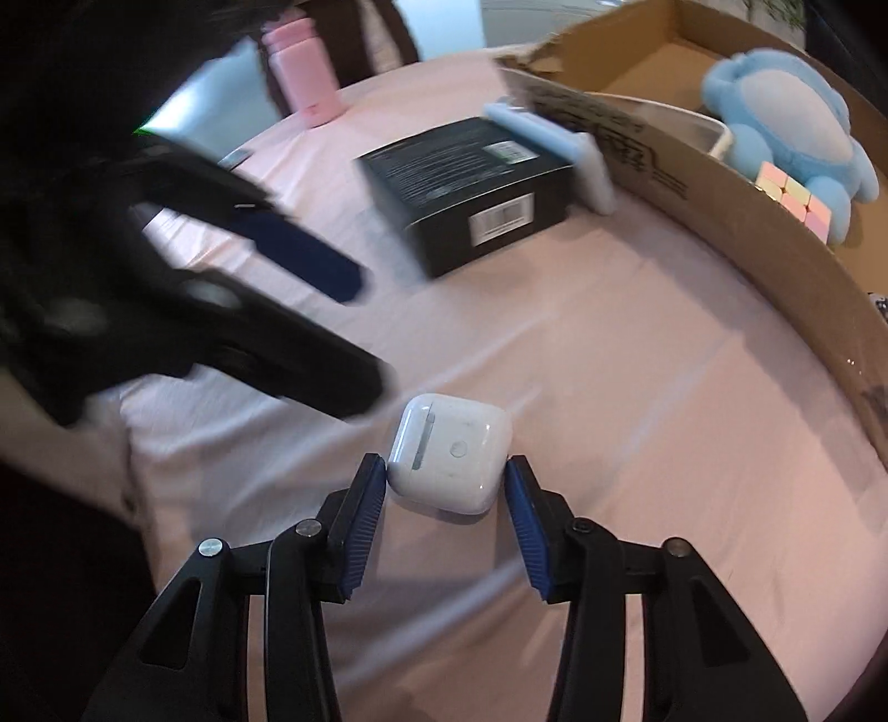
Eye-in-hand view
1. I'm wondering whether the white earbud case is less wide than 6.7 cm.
yes
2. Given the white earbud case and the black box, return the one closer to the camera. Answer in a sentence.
Between the white earbud case and the black box, the one closer to the camera is the white earbud case.
